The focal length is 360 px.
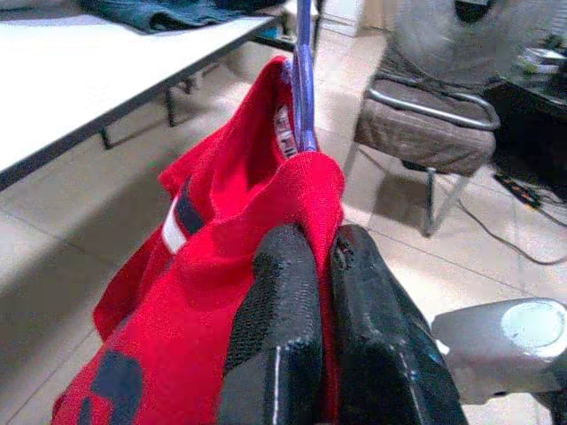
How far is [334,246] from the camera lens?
7.9 centimetres

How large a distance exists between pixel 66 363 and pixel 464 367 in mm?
879

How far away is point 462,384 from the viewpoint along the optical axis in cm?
36.4

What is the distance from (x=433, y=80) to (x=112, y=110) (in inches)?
43.44

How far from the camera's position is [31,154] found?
0.282 meters

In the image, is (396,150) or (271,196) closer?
(271,196)

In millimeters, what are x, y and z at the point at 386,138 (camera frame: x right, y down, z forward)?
(291, -234, 1108)

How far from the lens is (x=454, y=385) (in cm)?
5.9

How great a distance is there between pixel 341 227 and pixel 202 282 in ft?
0.204

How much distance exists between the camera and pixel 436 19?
1.020 m

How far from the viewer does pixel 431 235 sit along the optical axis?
1.368m

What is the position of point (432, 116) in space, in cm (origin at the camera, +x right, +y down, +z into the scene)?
(42.3, -29.6, 108.6)

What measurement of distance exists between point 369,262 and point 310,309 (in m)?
0.017

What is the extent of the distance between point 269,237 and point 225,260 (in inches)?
1.81

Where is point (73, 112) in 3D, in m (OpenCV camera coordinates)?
(-0.203, -0.095, 0.331)

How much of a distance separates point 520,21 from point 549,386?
982 mm

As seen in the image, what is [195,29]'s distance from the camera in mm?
520

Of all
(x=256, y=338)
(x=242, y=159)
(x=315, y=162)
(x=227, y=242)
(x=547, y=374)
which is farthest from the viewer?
(x=547, y=374)

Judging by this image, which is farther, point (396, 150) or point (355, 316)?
point (396, 150)

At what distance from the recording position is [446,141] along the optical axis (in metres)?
1.067

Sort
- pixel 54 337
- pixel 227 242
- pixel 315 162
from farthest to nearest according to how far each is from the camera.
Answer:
pixel 54 337 > pixel 227 242 > pixel 315 162

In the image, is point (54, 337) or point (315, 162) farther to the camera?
point (54, 337)

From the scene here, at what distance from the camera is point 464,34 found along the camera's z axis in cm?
101.1
